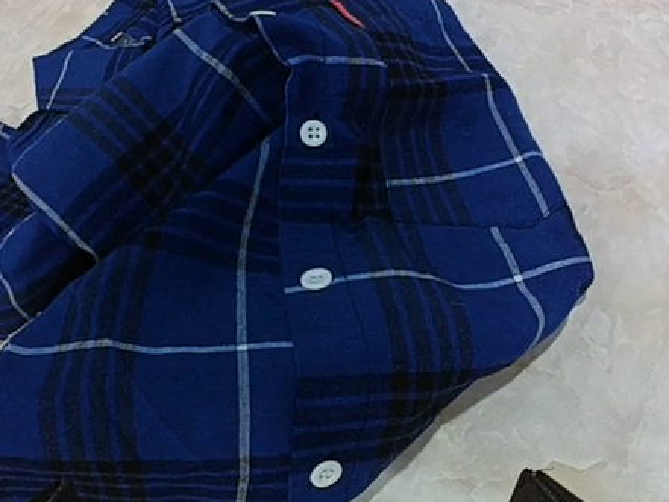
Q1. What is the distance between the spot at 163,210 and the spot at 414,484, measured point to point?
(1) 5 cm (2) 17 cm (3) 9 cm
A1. 2

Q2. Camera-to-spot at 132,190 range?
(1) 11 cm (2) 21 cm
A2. 2

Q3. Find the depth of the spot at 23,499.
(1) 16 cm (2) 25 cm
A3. 1

